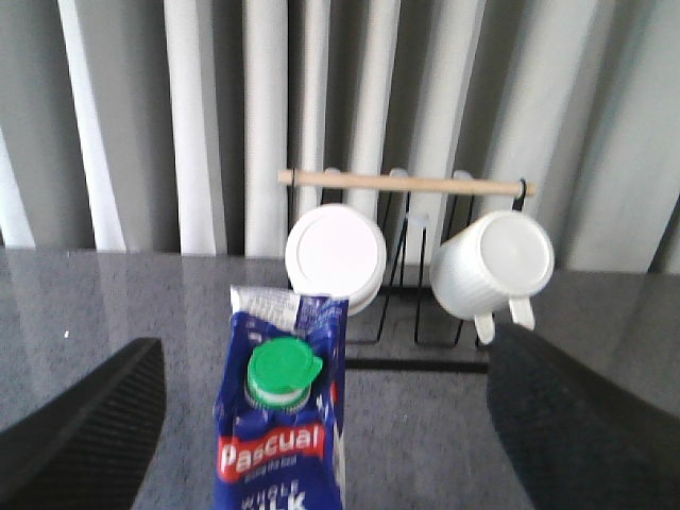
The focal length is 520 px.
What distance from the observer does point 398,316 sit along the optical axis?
584mm

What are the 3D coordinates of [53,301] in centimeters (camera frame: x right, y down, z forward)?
(-31.6, 7.7, 57.8)

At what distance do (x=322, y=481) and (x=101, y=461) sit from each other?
0.616 feet

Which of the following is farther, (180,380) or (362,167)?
(362,167)

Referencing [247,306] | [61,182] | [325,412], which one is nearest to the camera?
[325,412]

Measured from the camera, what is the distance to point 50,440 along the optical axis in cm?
6.9

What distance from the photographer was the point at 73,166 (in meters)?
0.657

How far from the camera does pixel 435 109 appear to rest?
588mm

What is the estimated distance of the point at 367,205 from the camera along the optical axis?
0.602m

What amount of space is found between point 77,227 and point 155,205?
0.116 meters

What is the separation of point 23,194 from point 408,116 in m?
0.469

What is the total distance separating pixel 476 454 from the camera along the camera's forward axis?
435mm

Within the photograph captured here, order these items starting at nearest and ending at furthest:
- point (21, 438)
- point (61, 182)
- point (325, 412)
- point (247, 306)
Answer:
point (21, 438)
point (325, 412)
point (247, 306)
point (61, 182)

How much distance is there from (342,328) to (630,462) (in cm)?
20.7

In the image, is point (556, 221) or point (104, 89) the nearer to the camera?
point (104, 89)

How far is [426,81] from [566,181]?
22.8 cm

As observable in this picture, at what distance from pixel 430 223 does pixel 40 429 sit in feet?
1.915

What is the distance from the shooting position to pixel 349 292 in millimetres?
428

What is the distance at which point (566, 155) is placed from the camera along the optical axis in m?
0.643

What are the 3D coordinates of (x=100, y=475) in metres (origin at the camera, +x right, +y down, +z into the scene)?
(-0.035, 0.035, 0.076)

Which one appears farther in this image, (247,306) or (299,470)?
(247,306)

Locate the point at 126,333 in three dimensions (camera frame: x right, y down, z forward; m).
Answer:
(-0.220, 0.105, 0.541)

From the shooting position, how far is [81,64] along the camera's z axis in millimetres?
559
